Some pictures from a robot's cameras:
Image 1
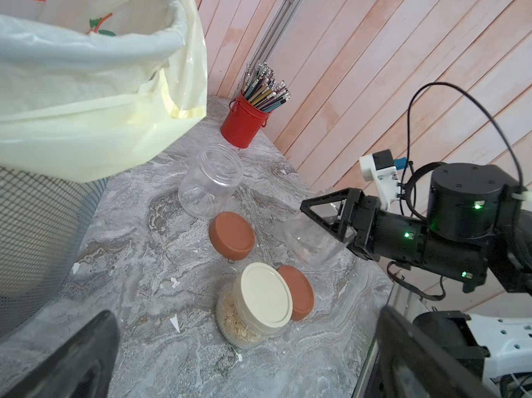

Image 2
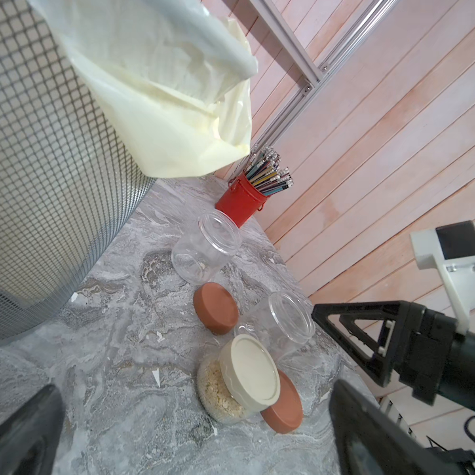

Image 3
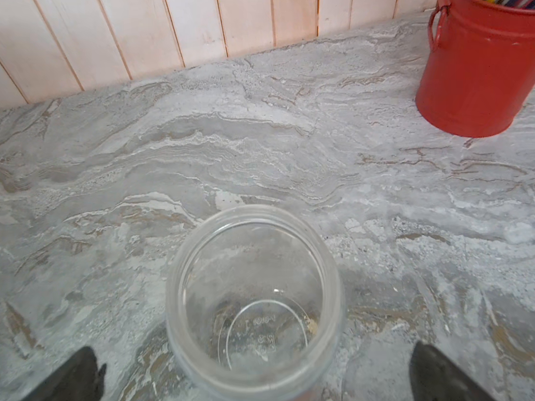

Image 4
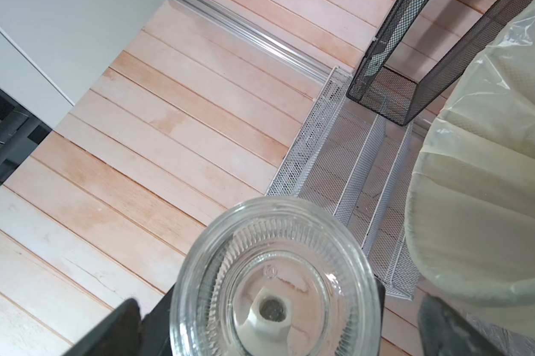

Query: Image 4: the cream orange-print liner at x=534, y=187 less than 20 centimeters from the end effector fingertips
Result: nope
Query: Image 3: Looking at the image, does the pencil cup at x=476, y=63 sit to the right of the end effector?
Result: yep
